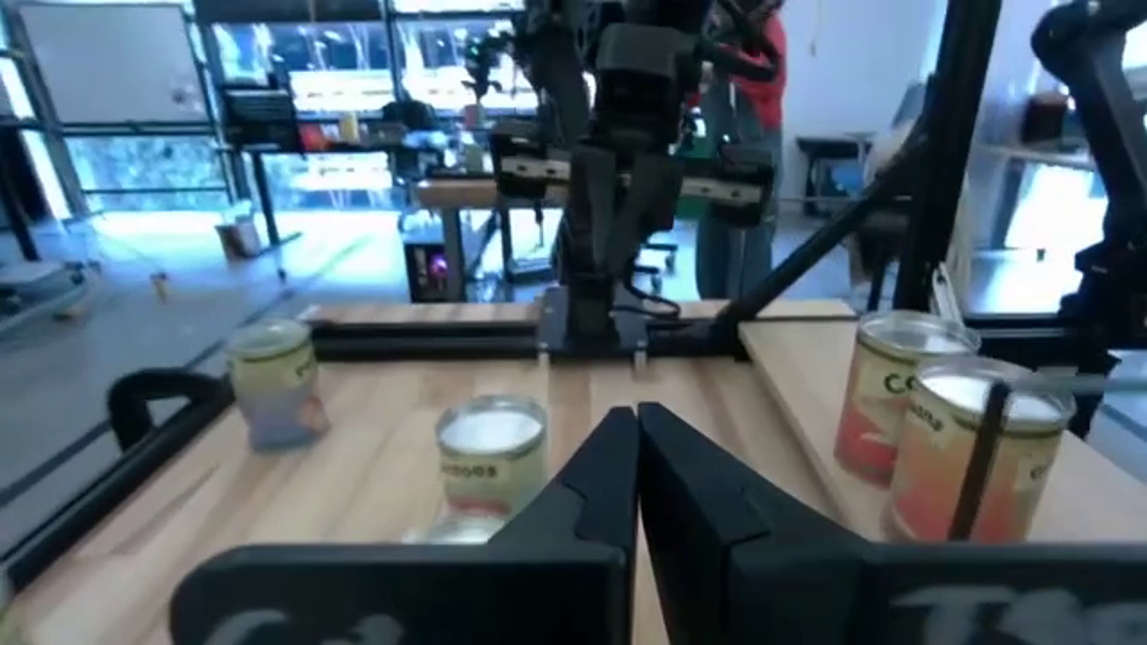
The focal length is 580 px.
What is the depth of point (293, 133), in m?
3.574
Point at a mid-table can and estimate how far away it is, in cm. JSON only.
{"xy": [273, 366], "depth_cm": 46.7}
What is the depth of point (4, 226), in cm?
346.7
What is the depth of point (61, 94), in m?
3.844
